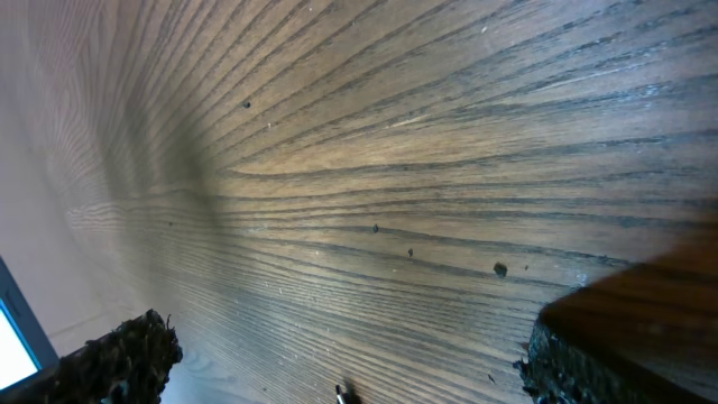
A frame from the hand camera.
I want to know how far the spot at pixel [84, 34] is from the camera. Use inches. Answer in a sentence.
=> The distance between the lens and the spot at pixel [84, 34] is 10in.
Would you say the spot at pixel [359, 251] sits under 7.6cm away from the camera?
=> No
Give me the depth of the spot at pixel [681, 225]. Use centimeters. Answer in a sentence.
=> The distance from the camera to the spot at pixel [681, 225] is 7cm.
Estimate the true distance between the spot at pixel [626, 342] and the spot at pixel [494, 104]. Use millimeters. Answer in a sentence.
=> The distance from the spot at pixel [626, 342] to the spot at pixel [494, 104] is 63mm.
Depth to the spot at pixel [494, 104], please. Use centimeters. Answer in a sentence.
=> The camera sees the spot at pixel [494, 104] at a depth of 9cm.
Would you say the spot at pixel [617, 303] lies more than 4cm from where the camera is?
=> Yes
